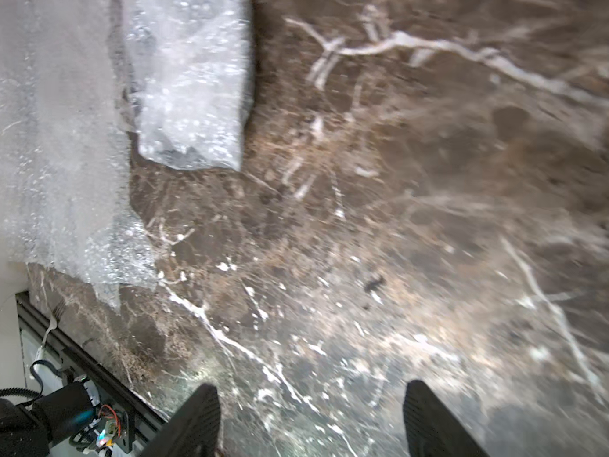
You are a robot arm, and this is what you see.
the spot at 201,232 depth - 288 mm
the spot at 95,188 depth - 374 mm
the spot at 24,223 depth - 469 mm
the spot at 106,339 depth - 425 mm
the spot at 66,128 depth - 392 mm
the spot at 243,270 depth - 265 mm
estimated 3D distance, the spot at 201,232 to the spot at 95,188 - 190 mm
